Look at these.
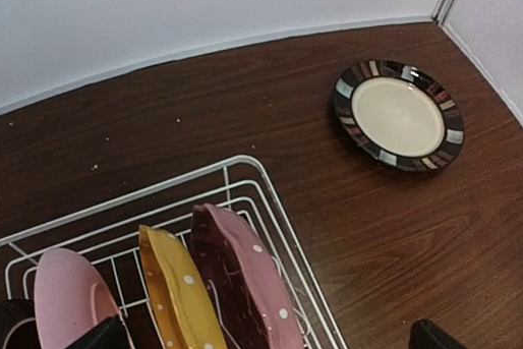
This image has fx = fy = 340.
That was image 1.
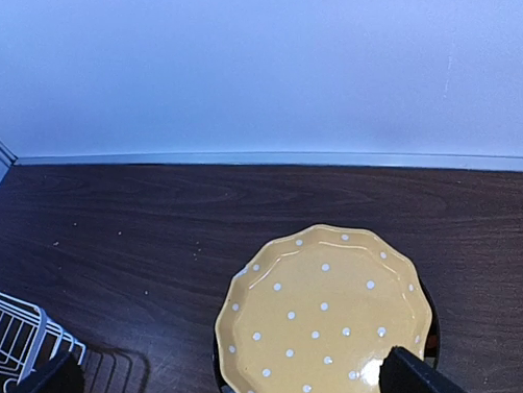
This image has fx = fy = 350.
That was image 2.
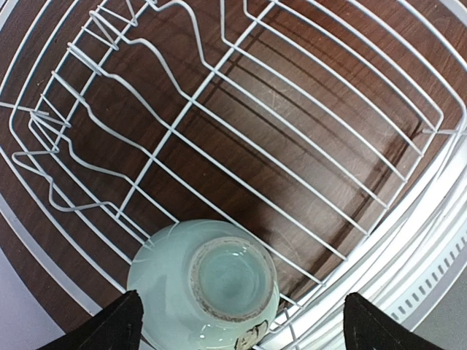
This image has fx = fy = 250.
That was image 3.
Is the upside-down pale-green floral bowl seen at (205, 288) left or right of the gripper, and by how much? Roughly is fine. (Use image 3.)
0.02 m left
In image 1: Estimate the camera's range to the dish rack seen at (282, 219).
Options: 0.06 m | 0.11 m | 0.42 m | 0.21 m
0.42 m
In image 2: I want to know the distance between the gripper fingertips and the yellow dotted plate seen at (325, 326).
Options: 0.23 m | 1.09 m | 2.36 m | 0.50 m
0.23 m
